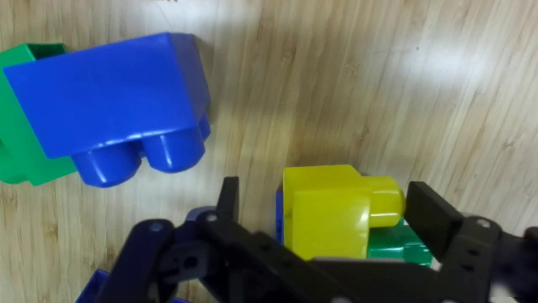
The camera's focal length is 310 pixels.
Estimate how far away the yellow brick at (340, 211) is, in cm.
14.7
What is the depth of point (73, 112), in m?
0.115
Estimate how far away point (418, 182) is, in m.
0.155
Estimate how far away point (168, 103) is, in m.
0.116
